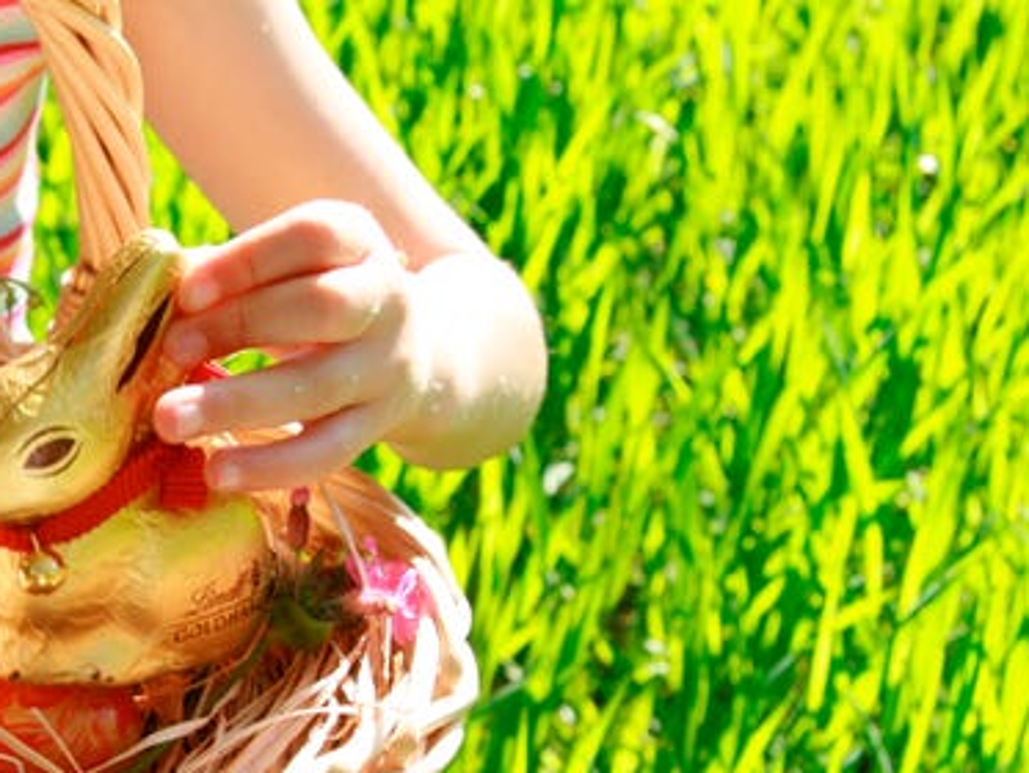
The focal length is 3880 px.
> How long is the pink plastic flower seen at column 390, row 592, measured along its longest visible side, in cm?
I'd say 3.5 cm.
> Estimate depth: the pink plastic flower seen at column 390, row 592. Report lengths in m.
1.248 m.
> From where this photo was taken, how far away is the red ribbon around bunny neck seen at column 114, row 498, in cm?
I'd say 121.5 cm.
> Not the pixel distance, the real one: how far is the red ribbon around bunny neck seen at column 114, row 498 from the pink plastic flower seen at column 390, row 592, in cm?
Roughly 9.9 cm in a straight line.
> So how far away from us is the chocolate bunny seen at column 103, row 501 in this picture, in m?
About 1.213 m from the camera.
